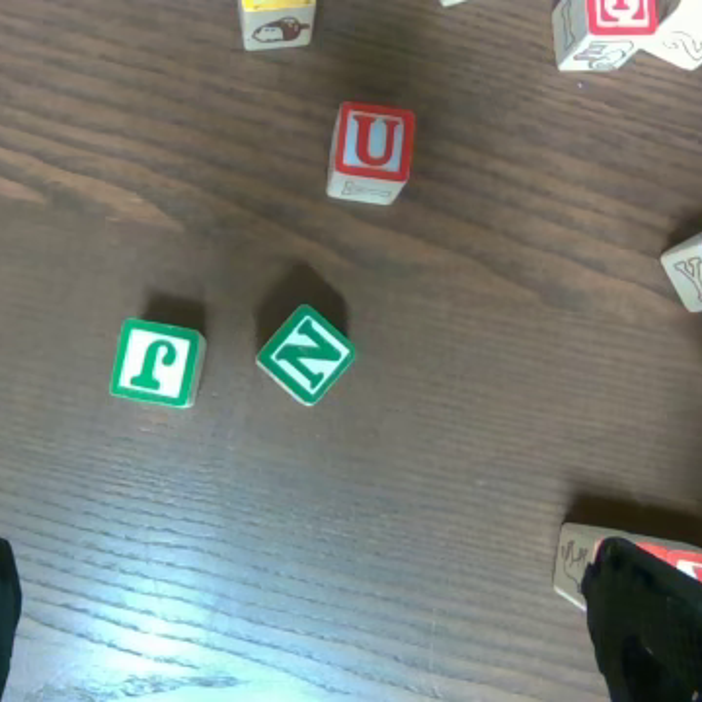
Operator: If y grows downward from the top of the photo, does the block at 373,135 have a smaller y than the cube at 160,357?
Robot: yes
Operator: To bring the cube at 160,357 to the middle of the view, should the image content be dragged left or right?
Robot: right
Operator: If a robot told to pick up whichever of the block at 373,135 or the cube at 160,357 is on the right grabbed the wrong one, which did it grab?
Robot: the cube
